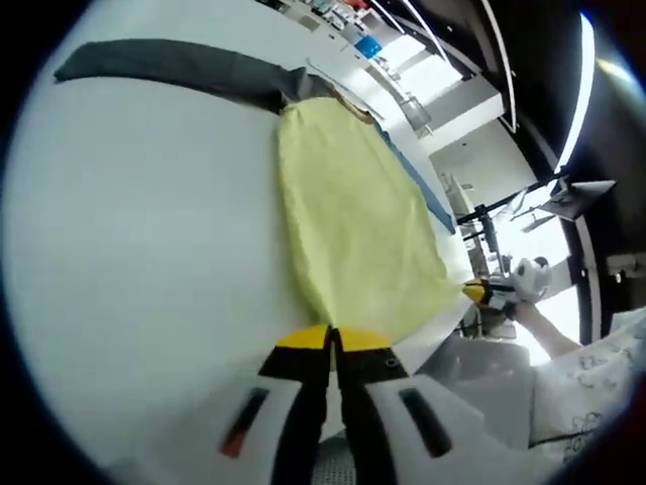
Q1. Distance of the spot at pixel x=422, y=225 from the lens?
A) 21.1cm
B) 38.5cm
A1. B) 38.5cm

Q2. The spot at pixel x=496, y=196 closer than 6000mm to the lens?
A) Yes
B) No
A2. A) Yes

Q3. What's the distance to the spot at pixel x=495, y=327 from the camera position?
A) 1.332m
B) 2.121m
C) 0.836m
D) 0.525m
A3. A) 1.332m

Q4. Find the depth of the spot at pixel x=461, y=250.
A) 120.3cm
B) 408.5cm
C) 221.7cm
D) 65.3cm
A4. D) 65.3cm

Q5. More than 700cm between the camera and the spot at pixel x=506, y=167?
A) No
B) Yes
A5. A) No

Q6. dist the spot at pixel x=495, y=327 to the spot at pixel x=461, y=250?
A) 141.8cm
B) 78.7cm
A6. A) 141.8cm

